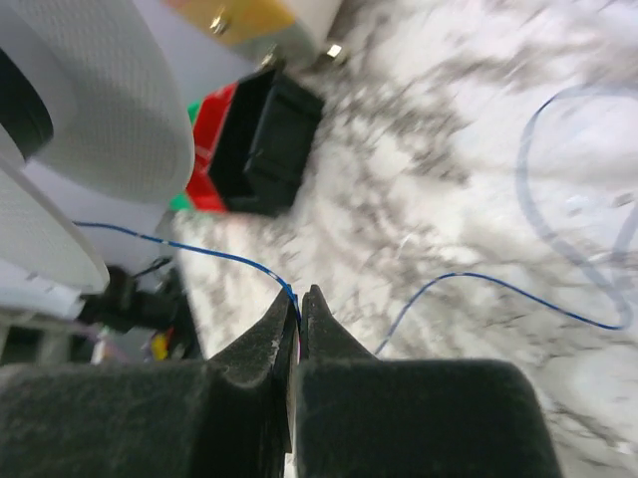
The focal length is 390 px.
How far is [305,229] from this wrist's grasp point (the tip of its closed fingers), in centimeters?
30.7

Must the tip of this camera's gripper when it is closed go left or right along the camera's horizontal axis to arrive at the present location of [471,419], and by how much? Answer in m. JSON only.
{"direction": "right", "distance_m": 0.017}

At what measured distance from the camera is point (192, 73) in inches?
28.74

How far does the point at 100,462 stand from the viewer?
0.093 ft

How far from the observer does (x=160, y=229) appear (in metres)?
0.860

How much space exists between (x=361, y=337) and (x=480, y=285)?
0.116m

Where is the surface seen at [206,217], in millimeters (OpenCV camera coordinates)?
(-201, -42, 683)

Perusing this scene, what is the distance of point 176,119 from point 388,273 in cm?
23.0

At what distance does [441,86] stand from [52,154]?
313 millimetres

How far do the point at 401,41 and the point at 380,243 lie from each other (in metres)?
0.232

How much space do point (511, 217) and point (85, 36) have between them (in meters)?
0.263

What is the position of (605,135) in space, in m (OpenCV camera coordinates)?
(0.178, -0.067, 0.243)

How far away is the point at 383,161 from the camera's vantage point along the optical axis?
15.31 inches

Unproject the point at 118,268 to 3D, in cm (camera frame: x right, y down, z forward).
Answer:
(-30.4, 4.0, 58.0)

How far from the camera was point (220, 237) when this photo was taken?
617 mm

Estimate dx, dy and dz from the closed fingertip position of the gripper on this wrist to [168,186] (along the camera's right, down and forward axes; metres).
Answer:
(-0.072, -0.048, 0.050)

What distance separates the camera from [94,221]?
815 mm

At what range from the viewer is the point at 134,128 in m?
0.170

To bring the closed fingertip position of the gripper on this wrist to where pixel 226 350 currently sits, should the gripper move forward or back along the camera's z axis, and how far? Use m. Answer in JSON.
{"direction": "back", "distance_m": 0.065}

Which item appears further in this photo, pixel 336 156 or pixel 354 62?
pixel 354 62

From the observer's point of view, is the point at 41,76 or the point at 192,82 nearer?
the point at 41,76

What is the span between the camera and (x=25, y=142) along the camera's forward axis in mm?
156

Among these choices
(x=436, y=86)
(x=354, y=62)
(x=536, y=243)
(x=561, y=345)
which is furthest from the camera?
(x=354, y=62)

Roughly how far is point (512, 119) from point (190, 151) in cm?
24.2

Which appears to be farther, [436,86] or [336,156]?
[336,156]

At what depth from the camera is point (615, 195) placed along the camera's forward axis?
229 millimetres

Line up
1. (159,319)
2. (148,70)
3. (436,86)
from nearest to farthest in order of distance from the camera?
(148,70) < (436,86) < (159,319)
